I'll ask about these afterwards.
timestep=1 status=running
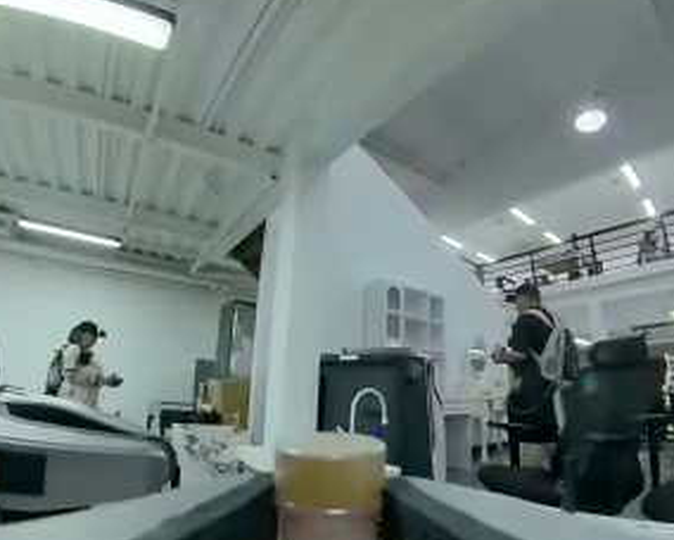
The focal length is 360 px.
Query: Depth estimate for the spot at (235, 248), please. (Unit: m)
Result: Approximately 4.11 m.
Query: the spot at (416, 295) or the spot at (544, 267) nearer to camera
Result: The spot at (416, 295).
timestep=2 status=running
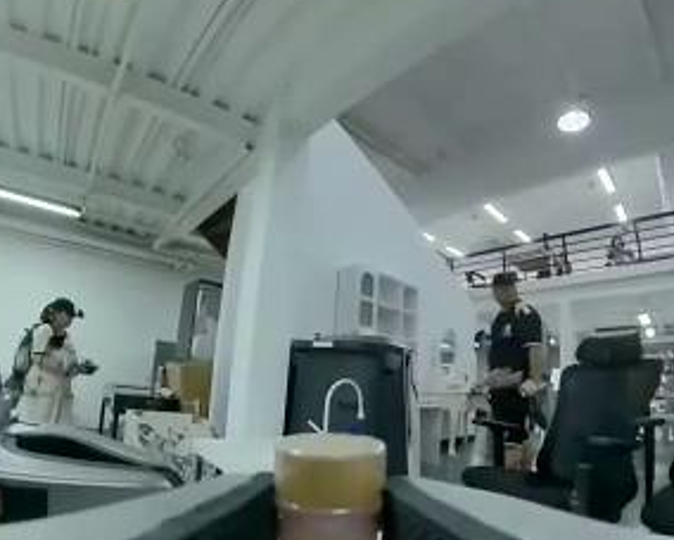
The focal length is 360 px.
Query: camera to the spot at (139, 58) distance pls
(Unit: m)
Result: Approximately 1.87 m.
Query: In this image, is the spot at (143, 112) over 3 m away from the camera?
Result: No.
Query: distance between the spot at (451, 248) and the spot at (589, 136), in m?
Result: Approximately 4.12 m.
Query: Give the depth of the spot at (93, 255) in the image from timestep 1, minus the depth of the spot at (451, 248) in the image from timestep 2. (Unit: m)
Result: -4.56 m.
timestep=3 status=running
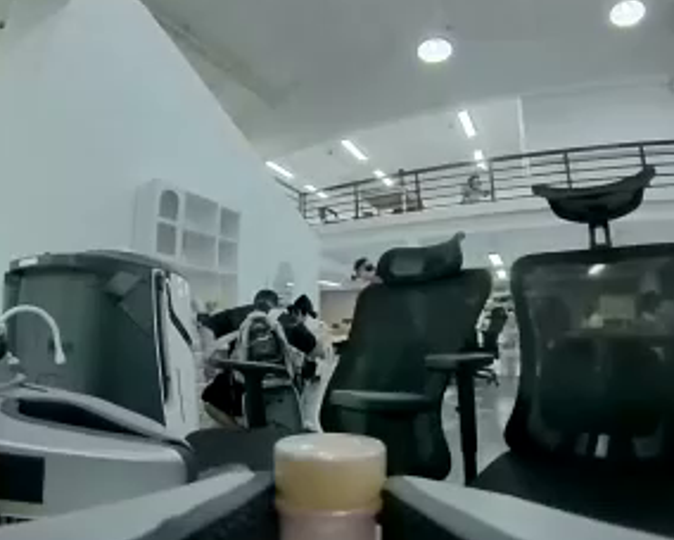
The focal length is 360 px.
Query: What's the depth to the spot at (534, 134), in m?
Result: Approximately 5.66 m.
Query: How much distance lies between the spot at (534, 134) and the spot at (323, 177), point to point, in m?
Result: Approximately 5.11 m.
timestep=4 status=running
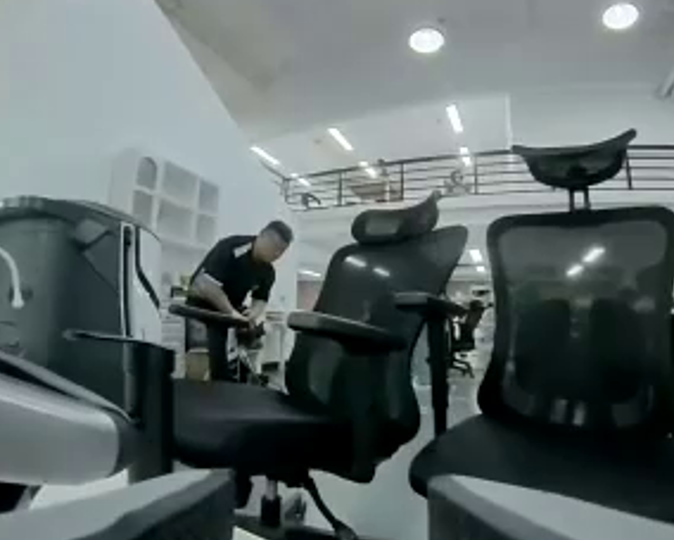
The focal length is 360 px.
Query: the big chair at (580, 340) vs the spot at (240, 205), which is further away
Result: The spot at (240, 205).
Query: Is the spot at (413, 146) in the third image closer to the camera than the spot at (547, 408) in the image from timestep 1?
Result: No.
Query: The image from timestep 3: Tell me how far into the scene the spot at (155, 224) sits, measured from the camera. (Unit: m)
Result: Approximately 2.51 m.
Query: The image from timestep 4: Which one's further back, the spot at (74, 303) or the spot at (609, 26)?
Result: The spot at (609, 26).
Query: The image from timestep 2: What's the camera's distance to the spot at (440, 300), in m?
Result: Approximately 4.55 m.
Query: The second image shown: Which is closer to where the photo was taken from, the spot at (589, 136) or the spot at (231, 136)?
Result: The spot at (231, 136).
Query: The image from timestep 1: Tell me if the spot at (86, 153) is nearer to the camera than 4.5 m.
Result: Yes.
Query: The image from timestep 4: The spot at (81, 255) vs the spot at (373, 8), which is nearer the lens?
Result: The spot at (81, 255).
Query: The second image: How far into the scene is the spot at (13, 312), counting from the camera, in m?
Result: Approximately 3.46 m.
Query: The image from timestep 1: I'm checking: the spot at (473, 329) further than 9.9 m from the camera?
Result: No.
